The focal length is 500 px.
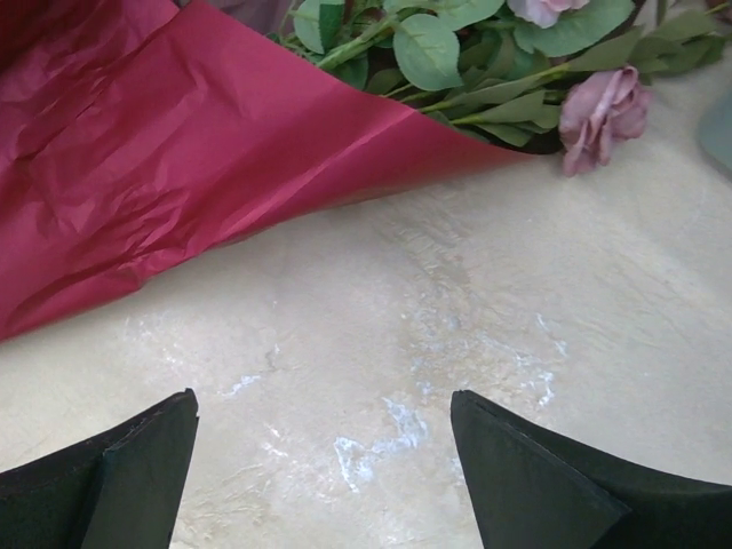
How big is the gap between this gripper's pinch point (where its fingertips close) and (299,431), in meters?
0.163

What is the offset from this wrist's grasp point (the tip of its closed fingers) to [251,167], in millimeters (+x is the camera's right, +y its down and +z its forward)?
(-45, -91, 101)

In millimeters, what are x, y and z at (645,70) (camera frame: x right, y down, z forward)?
(141, -103, 260)

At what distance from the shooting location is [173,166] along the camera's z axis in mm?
263

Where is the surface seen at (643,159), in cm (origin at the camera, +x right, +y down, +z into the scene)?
(15.0, -6.2, 28.0)

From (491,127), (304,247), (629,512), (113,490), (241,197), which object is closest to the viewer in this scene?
(629,512)

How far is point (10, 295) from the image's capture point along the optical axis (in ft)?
0.946

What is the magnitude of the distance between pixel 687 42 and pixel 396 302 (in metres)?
0.202

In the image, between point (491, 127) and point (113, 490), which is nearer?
point (113, 490)

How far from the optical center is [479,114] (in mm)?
271

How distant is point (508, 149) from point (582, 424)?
155 millimetres

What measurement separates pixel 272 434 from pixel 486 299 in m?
0.150

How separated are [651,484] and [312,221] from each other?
9.73 inches

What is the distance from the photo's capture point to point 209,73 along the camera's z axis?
253 mm

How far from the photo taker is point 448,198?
0.957 ft

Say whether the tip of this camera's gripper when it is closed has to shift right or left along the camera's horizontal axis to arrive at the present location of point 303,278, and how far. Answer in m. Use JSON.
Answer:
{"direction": "left", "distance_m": 0.026}

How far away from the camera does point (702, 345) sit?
10.68 inches

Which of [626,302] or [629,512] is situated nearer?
[629,512]

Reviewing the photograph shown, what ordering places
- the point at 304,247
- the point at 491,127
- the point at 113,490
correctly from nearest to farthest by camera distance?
the point at 113,490 < the point at 491,127 < the point at 304,247

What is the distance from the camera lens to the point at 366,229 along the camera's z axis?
297 mm

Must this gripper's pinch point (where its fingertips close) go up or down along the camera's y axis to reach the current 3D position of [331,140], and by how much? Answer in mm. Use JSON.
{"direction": "up", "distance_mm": 102}

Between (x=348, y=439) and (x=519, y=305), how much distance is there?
125 millimetres

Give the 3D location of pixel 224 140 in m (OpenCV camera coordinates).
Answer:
(-0.073, -0.069, 0.252)

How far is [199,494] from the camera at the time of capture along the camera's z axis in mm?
301

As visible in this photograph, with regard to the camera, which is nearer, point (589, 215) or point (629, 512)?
point (629, 512)

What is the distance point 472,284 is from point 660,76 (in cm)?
15.1

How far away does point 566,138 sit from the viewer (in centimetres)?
26.2
